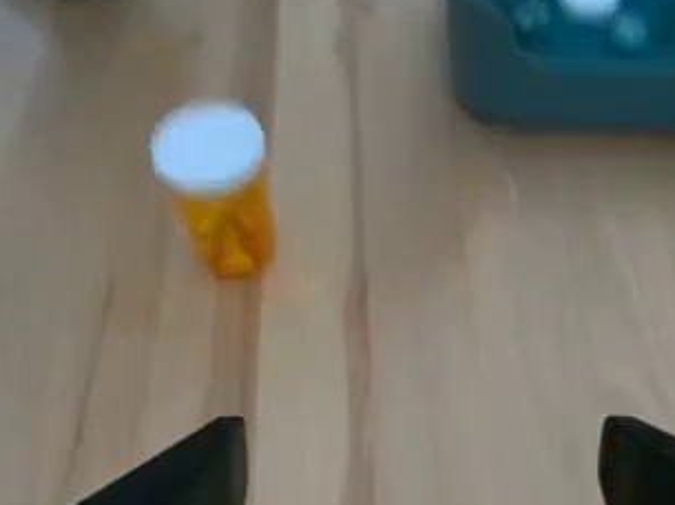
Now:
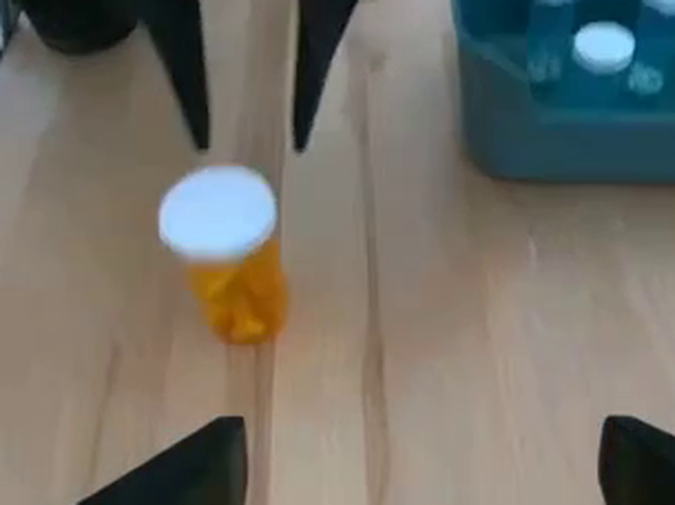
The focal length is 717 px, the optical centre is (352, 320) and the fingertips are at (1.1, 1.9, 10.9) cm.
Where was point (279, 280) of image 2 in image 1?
[268, 215]
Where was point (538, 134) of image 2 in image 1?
[524, 82]
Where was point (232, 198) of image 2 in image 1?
[222, 131]
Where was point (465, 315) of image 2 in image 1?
[447, 257]
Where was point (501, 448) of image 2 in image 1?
[479, 389]
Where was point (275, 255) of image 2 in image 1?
[264, 191]
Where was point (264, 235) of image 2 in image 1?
[254, 170]
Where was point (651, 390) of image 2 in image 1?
[625, 339]
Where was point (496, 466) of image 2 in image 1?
[474, 405]
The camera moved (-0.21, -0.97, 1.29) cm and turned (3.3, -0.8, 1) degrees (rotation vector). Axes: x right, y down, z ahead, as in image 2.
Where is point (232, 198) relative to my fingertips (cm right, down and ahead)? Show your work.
Match in image 1: (222, 131)
Lens distortion: small, but there's too little parallax to triangulate reliably
Depth ≈ 27.7 cm
Right of the camera = (x - centre x) × depth / focal length = (232 - 352) × 27.7 / 717 = -4.6 cm
Down from the camera = (y - centre y) × depth / focal length = (198 - 320) × 27.7 / 717 = -4.7 cm
From the fingertips = (right, down, depth) - fingertips = (-4.6, -4.7, 27.7) - (1.1, 1.9, 10.9) = (-5.7, -6.6, 16.8) cm
Would closing now pinch that exact spot? no
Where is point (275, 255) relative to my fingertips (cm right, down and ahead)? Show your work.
Match in image 1: (264, 191)
Lens distortion: small
Without the rotation = (264, 191) rotated by (-3.3, 0.8, -1) degrees = (273, 235)
Disparity in y = 235 - 255 = -20 px
Pixels from centre = 235 - 320 = -85 px
Depth = (focal length × move down - pixels from centre × move ahead) / disparity = (717 × (-0.97) - (-85) × 1.29) / (-20) = (-695.49 - (-109.65)) / (-20) = -585.84 / (-20) = 29.3 cm
Right of the camera = (x - centre x) × depth / focal length = (275 - 352) × 29.3 / 717 = -3.1 cm
Down from the camera = (y - centre y) × depth / focal length = (255 - 320) × 29.3 / 717 = -2.7 cm
From the fingertips = (right, down, depth) - fingertips = (-3.1, -2.7, 29.3) - (1.1, 1.9, 10.9) = (-4.2, -4.6, 18.4) cm
Would closing now pinch that exact spot? no
